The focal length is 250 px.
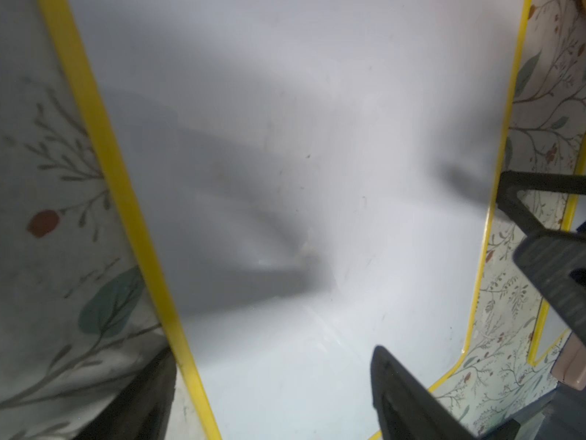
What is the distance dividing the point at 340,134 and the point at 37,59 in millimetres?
96

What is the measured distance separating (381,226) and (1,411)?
160 millimetres

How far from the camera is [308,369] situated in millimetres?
136

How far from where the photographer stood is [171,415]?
0.326 ft

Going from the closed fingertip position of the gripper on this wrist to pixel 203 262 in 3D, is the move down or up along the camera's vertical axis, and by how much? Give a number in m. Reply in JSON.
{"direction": "up", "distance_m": 0.035}

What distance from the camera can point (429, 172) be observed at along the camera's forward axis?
0.142 metres

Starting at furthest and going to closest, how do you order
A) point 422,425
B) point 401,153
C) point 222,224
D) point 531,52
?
point 531,52
point 401,153
point 222,224
point 422,425

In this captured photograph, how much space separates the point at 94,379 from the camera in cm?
8.0

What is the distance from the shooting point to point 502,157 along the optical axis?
0.593 feet

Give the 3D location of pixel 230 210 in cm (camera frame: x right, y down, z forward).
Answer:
(-2.4, -0.3, 9.0)

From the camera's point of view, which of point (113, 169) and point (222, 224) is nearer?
point (113, 169)

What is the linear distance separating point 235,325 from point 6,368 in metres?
0.072

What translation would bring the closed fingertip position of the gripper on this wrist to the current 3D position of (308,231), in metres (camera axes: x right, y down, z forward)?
(0.015, -0.046, 0.016)

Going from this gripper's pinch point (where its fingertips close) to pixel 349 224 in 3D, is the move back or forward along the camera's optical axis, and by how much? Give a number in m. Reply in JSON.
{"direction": "forward", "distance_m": 0.027}

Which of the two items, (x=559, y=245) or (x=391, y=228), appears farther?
(x=391, y=228)

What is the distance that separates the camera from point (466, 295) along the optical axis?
0.690 ft

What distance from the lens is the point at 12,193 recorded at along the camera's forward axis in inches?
2.26

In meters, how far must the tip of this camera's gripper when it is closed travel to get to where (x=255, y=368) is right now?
0.028

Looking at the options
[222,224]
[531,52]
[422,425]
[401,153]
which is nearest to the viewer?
[422,425]

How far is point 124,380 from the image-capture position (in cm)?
8.5

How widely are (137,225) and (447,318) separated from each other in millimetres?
224

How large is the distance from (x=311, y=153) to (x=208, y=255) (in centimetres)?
5.5

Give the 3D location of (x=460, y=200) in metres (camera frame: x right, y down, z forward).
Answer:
(0.105, -0.011, 0.167)

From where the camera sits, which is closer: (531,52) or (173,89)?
(173,89)

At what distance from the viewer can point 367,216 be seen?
0.127 meters

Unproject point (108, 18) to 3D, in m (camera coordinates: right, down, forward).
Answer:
(-0.048, -0.049, 0.059)

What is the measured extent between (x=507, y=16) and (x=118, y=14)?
0.185 meters
